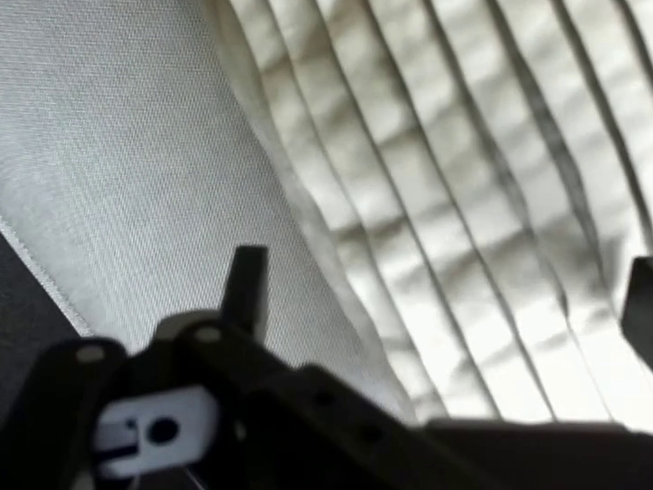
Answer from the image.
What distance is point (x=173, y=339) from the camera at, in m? 0.114m.
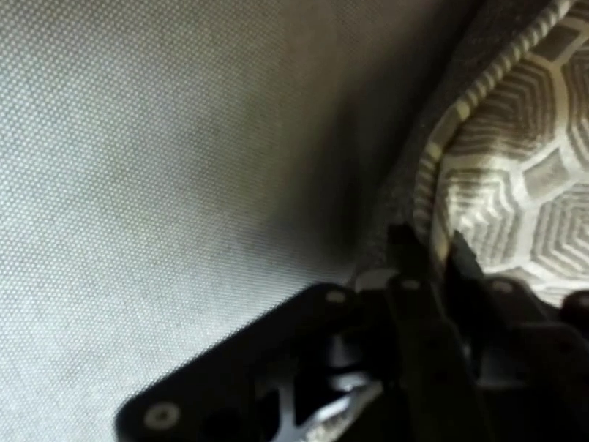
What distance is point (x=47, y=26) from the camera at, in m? 0.133m.
